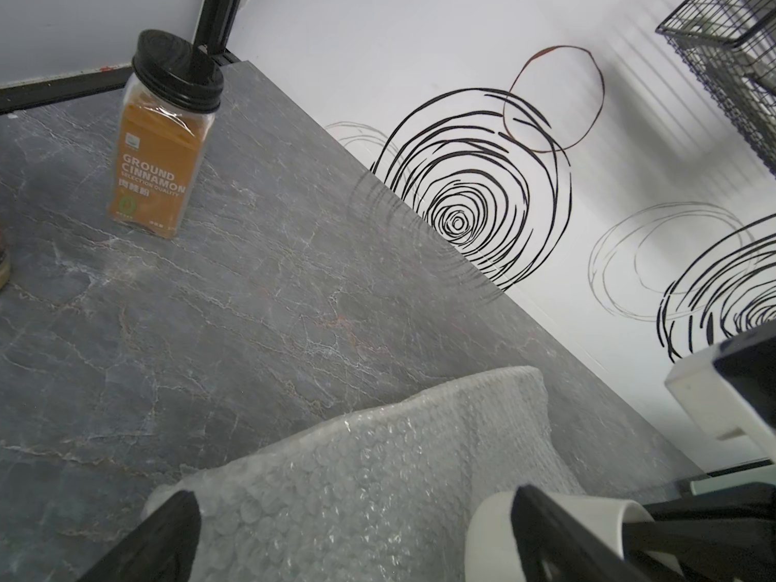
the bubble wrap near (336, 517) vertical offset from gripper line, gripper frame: down by 12 cm
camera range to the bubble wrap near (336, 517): 21 cm
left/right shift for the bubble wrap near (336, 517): left by 1 cm
